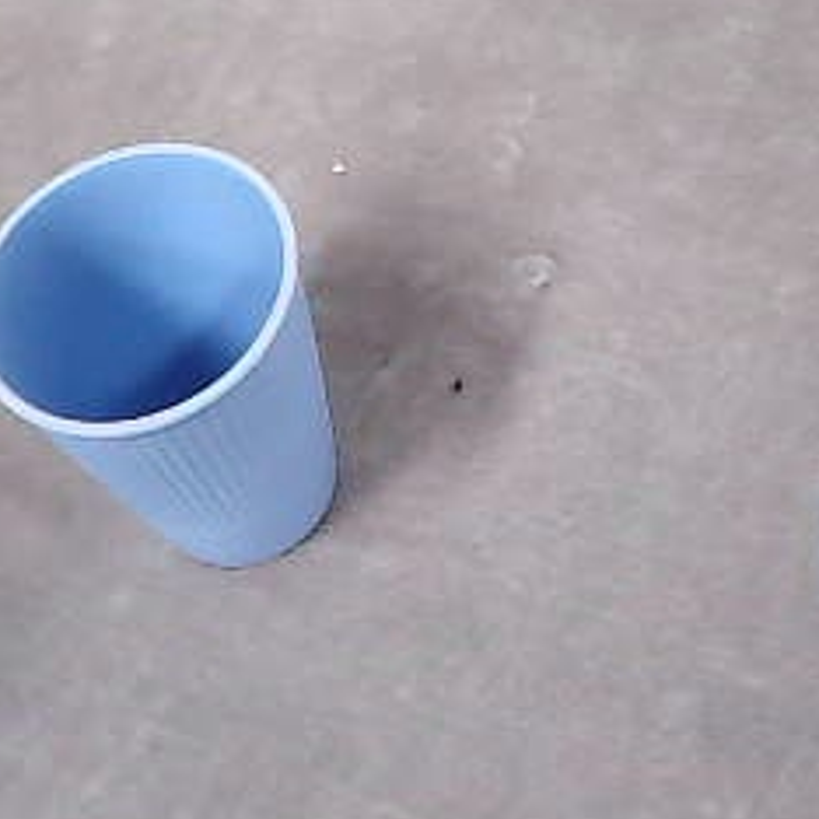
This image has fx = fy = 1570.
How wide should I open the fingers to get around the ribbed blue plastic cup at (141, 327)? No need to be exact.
8 centimeters
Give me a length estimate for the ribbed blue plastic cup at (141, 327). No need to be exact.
11 centimeters
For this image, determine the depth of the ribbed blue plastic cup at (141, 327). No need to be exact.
44 centimeters
